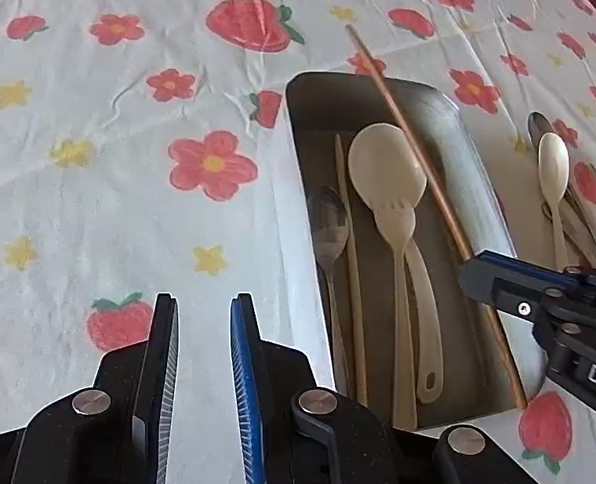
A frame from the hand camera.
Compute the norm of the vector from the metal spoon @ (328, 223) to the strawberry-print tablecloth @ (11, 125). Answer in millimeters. 214 mm
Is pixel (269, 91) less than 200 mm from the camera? no
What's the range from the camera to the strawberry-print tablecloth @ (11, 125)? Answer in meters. 0.270 m
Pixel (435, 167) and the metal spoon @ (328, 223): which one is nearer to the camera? the metal spoon @ (328, 223)
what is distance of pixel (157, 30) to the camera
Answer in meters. 0.346 m
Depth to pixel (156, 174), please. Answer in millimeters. 280 mm
